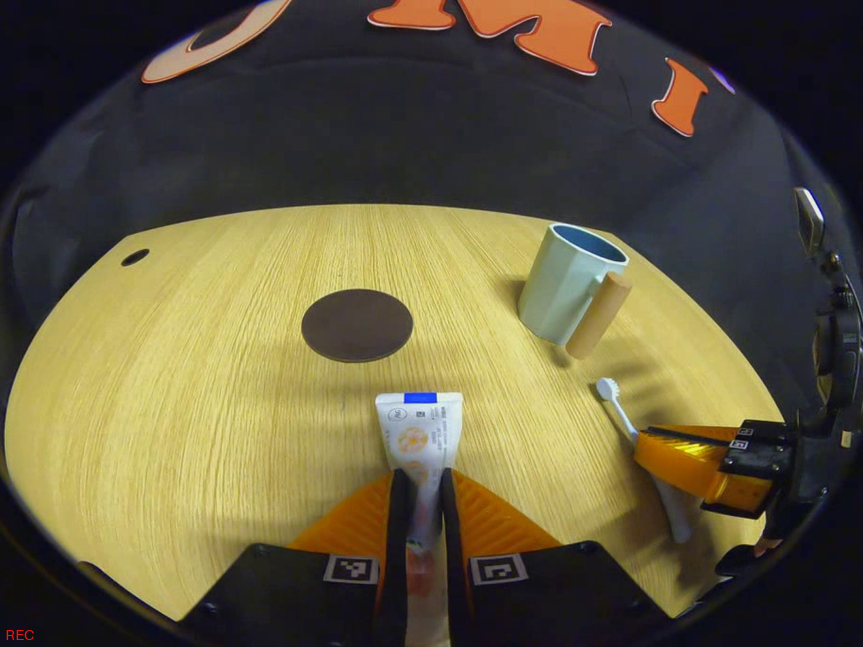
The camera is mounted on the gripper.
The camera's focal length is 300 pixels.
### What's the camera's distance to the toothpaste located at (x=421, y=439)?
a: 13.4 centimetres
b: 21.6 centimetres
a

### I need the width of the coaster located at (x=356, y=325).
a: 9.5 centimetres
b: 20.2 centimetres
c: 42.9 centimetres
a

